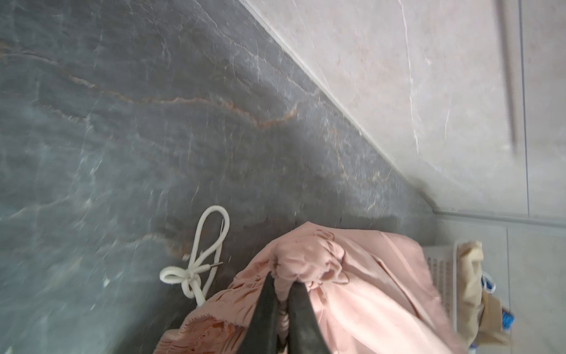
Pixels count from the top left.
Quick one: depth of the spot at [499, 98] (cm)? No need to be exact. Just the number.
29

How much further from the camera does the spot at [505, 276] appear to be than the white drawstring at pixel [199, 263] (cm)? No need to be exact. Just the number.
43

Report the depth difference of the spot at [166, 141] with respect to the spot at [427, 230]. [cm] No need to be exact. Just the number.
-50

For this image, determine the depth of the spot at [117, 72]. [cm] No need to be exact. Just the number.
17

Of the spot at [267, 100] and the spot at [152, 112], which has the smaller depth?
spot at [152, 112]

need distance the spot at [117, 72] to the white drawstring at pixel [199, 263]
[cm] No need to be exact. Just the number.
17

